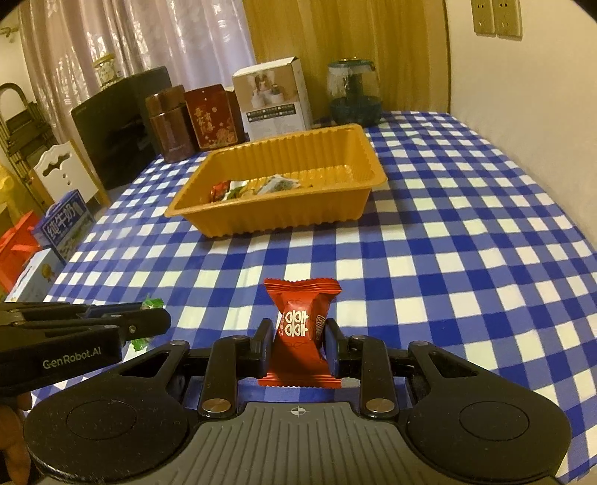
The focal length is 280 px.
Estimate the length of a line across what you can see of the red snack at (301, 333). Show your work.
Actual span ≈ 5.4 cm
Edge pixels: (299, 386), (304, 280)
Span in the image = √((304 - 299)² + (386 - 280)²) = 106 px
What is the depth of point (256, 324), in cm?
26.0
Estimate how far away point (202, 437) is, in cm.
4.6
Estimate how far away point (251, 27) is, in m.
0.512
